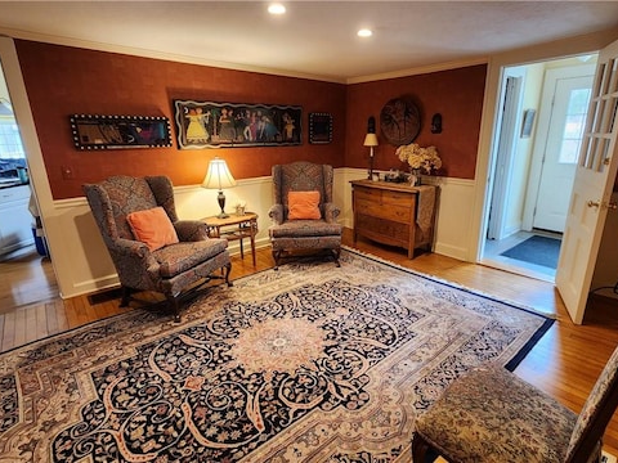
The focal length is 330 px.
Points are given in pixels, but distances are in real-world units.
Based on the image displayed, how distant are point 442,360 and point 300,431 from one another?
1.02m

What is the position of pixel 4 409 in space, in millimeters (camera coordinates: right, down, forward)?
(-1602, 949, 1916)

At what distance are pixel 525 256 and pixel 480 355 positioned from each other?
223 cm

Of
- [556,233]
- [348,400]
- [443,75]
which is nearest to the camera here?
[348,400]

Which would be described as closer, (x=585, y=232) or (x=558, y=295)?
(x=585, y=232)

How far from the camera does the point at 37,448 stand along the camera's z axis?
1.67 m

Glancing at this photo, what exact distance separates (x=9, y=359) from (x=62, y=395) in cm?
67

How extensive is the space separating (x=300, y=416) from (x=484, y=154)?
307 cm

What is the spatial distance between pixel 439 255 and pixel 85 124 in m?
3.81

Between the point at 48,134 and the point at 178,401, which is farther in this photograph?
the point at 48,134

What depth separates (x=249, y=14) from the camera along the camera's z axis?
2.15 m

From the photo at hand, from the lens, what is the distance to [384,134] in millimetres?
4321

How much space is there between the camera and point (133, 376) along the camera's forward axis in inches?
82.7

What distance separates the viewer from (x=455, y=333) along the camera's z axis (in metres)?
2.33

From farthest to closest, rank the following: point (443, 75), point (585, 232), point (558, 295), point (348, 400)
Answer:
point (443, 75) → point (558, 295) → point (585, 232) → point (348, 400)

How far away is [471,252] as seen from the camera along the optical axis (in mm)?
3619

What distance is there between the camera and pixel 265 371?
2.06m

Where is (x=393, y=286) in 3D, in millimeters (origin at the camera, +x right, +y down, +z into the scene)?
(822, 525, 3100)

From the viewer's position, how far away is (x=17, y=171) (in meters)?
5.14

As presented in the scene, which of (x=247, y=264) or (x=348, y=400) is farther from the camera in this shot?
(x=247, y=264)

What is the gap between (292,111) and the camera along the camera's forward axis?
427 centimetres

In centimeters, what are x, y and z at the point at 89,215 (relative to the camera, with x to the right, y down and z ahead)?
(-196, -15, 319)

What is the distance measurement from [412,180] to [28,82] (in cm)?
358
